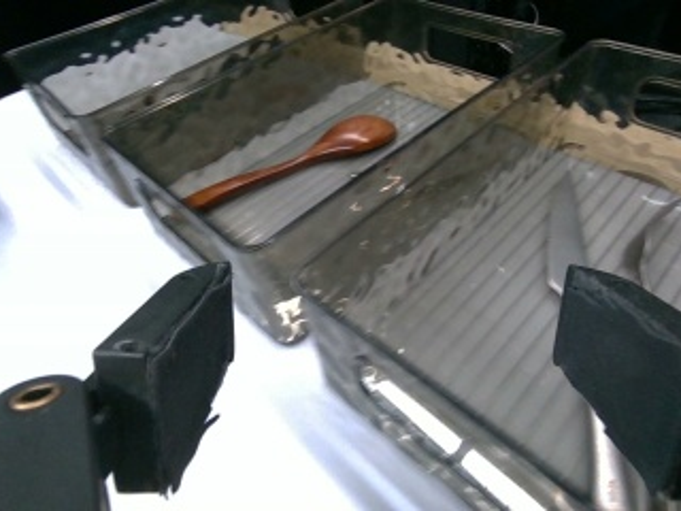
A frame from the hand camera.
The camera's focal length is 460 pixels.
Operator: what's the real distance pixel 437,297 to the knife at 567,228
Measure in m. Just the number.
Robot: 0.093
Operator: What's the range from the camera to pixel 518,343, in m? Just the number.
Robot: 0.231
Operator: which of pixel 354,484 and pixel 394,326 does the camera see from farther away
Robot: pixel 394,326
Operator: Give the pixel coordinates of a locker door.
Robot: Locker door not found.
